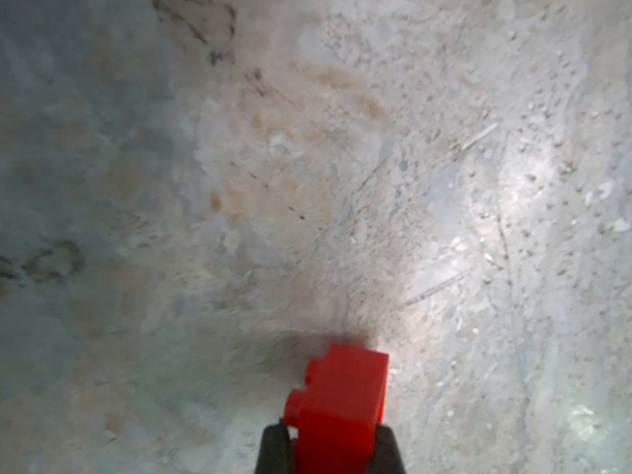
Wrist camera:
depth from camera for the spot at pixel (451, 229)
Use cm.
10.4 cm.
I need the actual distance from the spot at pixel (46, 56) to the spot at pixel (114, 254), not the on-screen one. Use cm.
Around 5.7 cm.
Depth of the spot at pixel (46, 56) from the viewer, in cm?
I'd say 10.2 cm.
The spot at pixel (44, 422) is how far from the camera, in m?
I'd estimate 0.131 m.
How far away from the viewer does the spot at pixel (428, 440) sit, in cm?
The camera is 12.2 cm from the spot at pixel (428, 440).
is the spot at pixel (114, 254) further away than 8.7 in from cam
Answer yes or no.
no
